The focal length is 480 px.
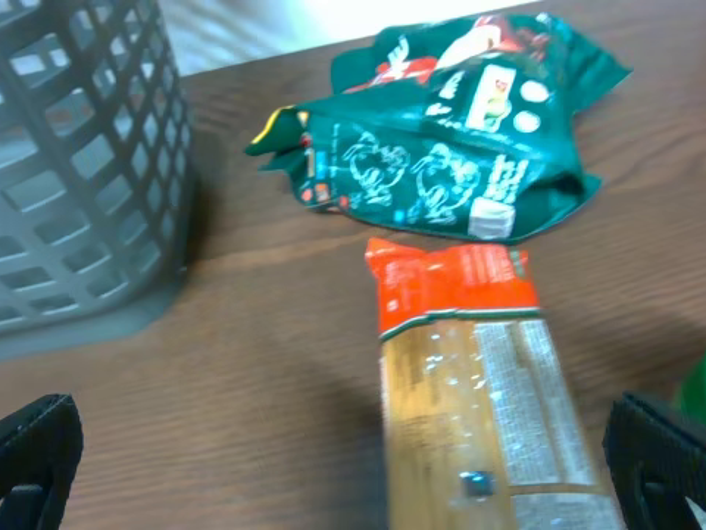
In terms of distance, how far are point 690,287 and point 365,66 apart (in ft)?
0.980

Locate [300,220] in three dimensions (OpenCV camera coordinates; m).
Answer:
(-0.039, -0.033, 0.351)

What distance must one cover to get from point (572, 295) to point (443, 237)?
8.6cm

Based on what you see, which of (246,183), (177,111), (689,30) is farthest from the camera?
(689,30)

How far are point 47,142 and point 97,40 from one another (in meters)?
0.061

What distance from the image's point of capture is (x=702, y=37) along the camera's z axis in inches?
17.69

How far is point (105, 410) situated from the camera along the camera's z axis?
26.3 cm

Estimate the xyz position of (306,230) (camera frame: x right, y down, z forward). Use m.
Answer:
(-0.033, -0.025, 0.341)

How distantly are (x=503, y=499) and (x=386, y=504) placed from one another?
58 millimetres

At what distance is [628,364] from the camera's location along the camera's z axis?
240 millimetres

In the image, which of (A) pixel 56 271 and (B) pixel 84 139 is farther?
(A) pixel 56 271

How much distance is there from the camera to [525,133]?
25.7cm

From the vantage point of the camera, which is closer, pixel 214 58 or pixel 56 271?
pixel 56 271

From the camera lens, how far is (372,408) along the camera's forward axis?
0.242 m

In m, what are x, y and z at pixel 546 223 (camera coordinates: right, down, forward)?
(0.117, -0.025, 0.290)

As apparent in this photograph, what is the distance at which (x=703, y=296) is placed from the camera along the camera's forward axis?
0.853ft

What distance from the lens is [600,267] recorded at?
283 mm

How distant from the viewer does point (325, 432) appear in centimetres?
23.7

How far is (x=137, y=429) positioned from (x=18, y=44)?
18.7 cm

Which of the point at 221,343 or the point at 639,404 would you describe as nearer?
the point at 639,404

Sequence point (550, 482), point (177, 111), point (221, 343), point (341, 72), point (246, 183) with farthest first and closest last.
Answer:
point (341, 72) > point (246, 183) > point (177, 111) > point (221, 343) > point (550, 482)

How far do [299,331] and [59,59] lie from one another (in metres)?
0.176

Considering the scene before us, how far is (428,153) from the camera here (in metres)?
0.278
